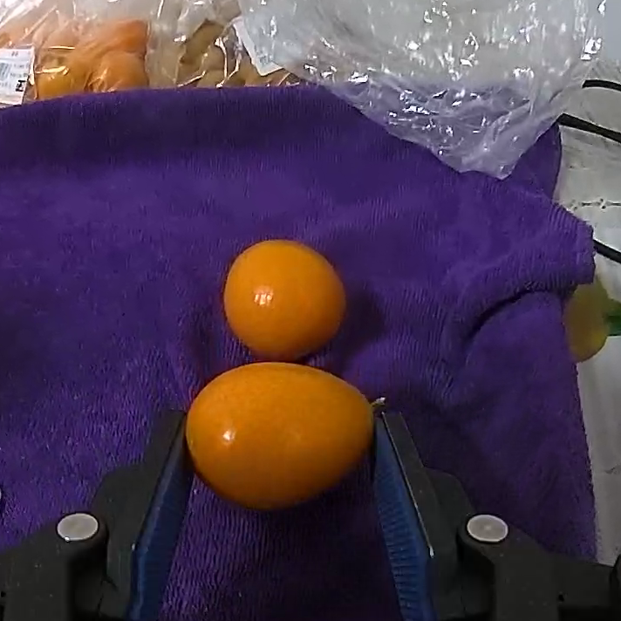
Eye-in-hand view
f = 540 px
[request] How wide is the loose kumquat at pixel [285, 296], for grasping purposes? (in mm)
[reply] About 33 millimetres, judging by the image.
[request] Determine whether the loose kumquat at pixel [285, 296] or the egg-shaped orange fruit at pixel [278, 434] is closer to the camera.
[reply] The egg-shaped orange fruit is closer to the camera.
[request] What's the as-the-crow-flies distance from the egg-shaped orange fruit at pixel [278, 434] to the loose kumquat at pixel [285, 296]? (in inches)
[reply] It's about 1.9 inches.
